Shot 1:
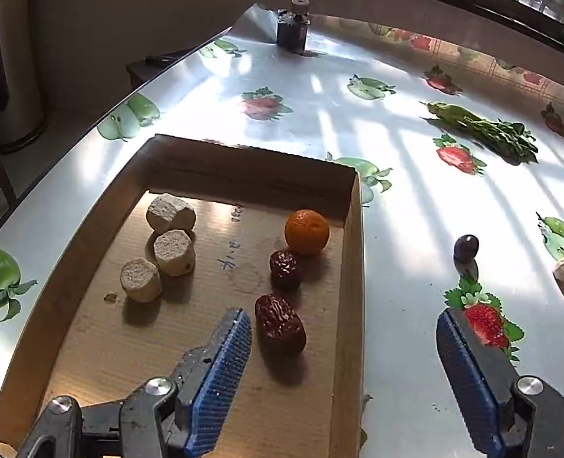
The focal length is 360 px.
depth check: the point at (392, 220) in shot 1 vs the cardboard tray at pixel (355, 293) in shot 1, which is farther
the point at (392, 220) in shot 1
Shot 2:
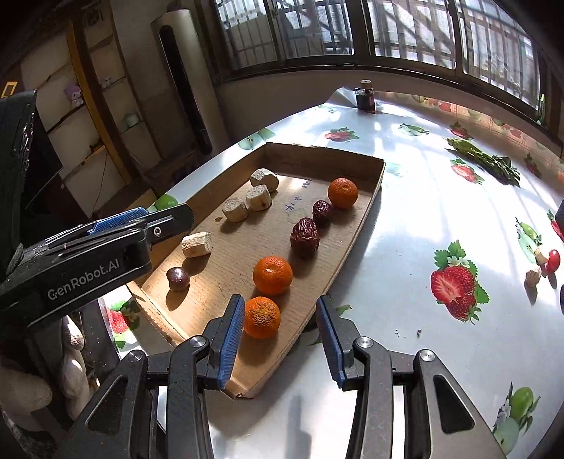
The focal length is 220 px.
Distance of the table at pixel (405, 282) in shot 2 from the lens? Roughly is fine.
roughly 17 cm
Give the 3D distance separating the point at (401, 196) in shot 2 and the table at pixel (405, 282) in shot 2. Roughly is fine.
roughly 13 cm
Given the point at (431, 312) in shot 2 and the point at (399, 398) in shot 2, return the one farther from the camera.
the point at (431, 312) in shot 2
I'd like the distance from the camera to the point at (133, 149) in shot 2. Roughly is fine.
roughly 144 cm
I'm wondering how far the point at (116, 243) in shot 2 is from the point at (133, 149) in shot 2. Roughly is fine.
roughly 200 cm
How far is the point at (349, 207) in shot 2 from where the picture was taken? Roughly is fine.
roughly 24 cm
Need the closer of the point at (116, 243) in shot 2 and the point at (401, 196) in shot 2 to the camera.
the point at (116, 243) in shot 2
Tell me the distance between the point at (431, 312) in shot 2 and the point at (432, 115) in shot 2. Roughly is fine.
roughly 60 cm
